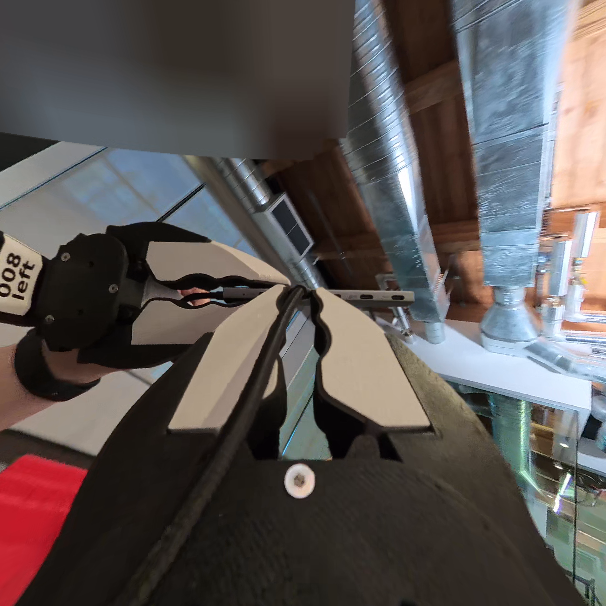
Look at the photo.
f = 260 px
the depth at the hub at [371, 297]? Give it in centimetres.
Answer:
15.4cm, roughly.
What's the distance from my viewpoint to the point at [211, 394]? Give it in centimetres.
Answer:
Roughly 7.2cm.
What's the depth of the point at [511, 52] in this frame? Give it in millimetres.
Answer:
It's 1142mm away.
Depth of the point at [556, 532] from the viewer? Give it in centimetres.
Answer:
Approximately 399.0cm.
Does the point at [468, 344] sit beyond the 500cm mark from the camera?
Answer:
No
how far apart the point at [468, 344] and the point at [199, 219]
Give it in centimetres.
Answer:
Estimated: 338.8cm.
